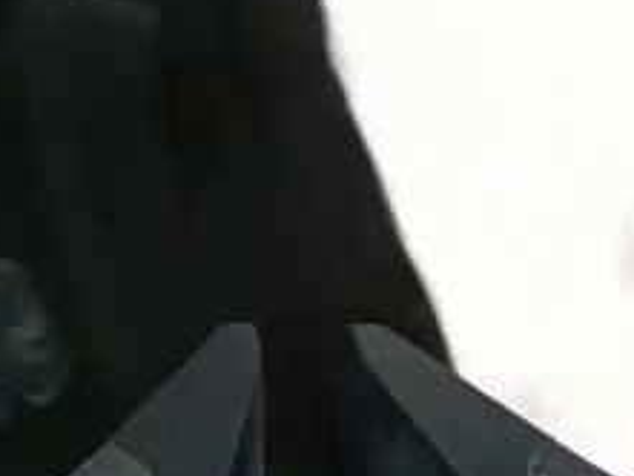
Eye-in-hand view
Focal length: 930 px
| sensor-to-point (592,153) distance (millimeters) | 238 |
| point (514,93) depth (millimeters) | 242 |
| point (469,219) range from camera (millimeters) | 233 |
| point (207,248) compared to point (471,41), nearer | point (207,248) |
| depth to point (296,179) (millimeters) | 220 |
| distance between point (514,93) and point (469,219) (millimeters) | 36 |
